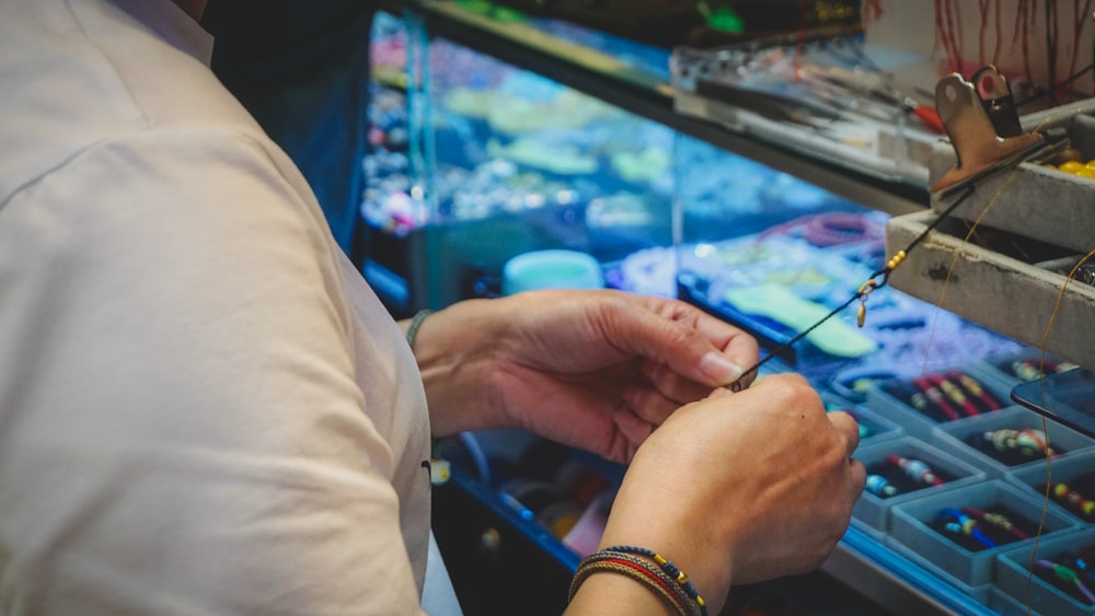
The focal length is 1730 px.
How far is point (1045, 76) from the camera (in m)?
0.972
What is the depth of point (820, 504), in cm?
80.1
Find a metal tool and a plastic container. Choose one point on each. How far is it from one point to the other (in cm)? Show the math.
Metal tool: at (981, 127), depth ≈ 79.5 cm
Plastic container: at (953, 551), depth ≈ 88.4 cm
Offset in the image plane ≈ 20.8 cm
Depth offset = 88.4 − 79.5 = 8.9 cm
Total distance = √(offset in the image plane² + depth offset²) = √(20.8² + 8.9²) = 22.6 cm
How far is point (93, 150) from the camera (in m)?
0.626
